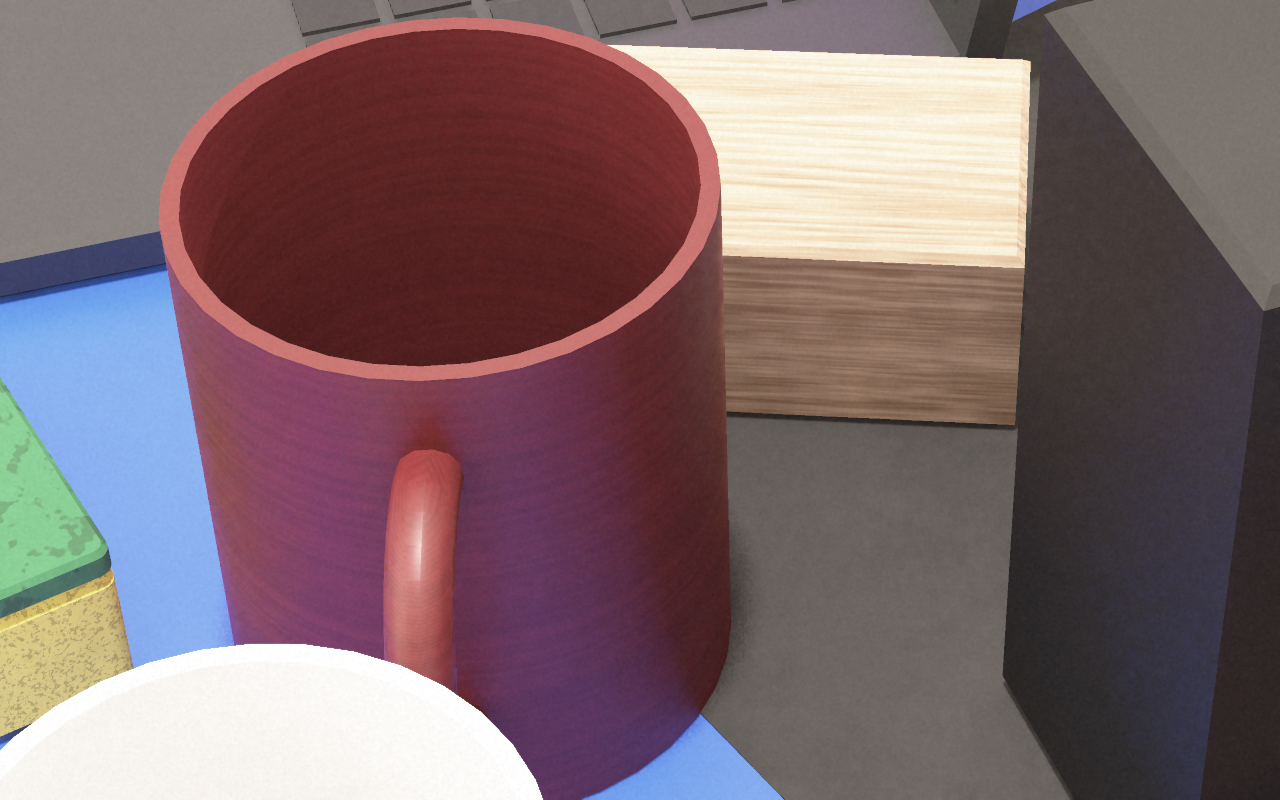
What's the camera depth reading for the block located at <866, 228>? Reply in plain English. The scene depth at the block located at <866, 228> is 568mm.
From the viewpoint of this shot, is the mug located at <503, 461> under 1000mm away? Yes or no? Yes
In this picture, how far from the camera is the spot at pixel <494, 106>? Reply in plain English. Along the camera's viewing axis, the spot at pixel <494, 106> is 530mm out.
